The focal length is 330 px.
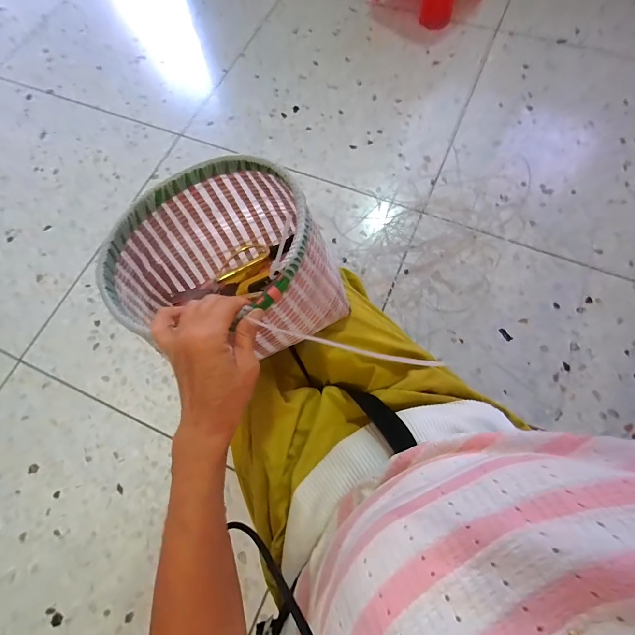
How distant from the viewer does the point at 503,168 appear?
3.477ft

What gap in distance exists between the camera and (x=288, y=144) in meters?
1.134

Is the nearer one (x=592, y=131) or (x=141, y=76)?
(x=592, y=131)

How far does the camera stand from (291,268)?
1.058ft

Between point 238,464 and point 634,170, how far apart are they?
1404 millimetres

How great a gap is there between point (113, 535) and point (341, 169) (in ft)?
3.922

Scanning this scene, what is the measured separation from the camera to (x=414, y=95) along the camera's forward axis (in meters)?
1.216

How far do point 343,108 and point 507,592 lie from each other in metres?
1.353

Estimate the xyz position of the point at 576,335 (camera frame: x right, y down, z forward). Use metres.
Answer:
(0.688, 0.048, 0.871)

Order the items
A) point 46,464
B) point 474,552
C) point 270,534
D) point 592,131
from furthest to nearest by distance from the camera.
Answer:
point 592,131, point 46,464, point 270,534, point 474,552

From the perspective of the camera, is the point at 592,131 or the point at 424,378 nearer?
the point at 424,378

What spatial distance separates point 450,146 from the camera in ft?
3.595

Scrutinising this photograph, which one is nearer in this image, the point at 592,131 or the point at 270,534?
the point at 270,534

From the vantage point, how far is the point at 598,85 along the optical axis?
113.2 centimetres

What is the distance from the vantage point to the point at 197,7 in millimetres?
1316

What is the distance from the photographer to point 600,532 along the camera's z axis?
177mm

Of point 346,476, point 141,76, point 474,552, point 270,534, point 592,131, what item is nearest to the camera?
point 474,552

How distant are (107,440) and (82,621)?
1.265ft

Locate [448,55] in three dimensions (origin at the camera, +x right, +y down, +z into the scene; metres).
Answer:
(0.506, -1.012, 1.269)

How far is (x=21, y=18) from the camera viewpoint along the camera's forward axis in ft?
4.654

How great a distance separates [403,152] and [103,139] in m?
1.062

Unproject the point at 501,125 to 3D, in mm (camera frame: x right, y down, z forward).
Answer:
(635, -660, 1130)

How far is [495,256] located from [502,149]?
0.422 metres
